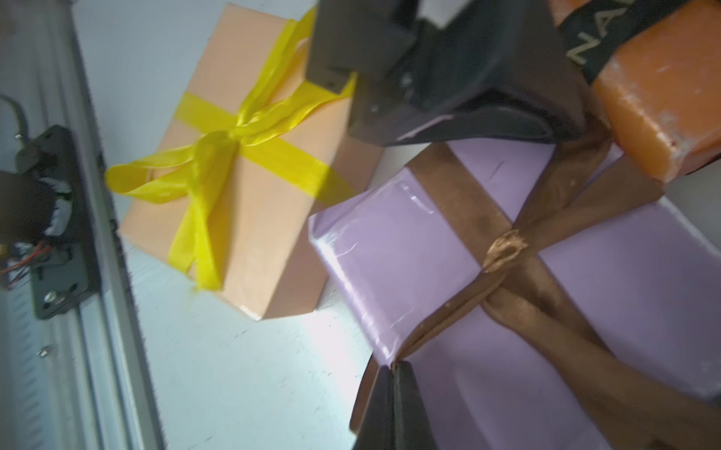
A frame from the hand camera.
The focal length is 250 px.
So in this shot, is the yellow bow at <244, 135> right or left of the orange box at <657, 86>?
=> Left
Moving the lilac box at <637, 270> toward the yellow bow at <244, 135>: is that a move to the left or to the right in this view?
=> Left
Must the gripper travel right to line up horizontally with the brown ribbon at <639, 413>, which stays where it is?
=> Yes
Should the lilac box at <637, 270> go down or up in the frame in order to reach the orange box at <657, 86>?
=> Up
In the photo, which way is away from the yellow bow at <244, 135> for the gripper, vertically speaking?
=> Down
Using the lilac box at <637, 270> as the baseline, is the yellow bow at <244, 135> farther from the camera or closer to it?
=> Farther
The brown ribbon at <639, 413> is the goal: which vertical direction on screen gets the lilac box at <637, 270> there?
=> Down
